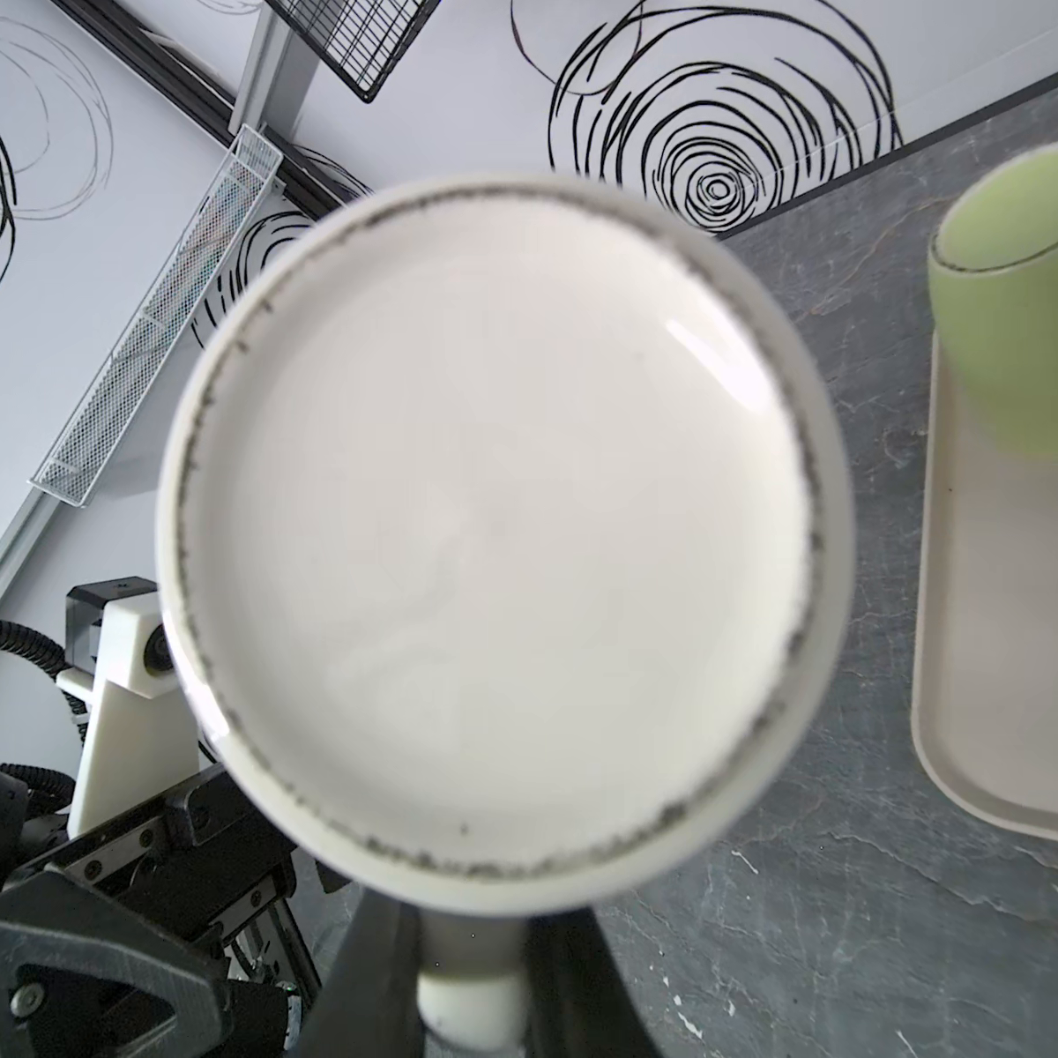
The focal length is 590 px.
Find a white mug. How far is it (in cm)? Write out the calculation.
Position in the image: (509, 501)
Endpoints: (249, 795), (760, 286)
Span in the image = sqrt((760 - 249)^2 + (795 - 286)^2) = 721 px
Physical span: about 6.9 cm
Distance = focal length * physical span / span in the image = 590 * 6.9 / 721 = 5.6 cm
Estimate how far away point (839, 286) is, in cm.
41.5
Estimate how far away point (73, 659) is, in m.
0.225
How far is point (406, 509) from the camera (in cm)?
6.1
